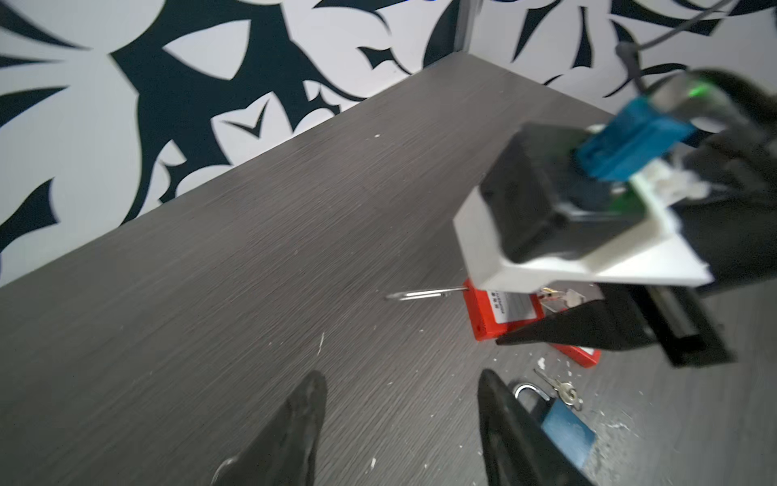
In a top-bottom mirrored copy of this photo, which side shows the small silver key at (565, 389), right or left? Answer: Right.
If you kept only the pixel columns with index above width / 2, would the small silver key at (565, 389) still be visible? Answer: Yes.
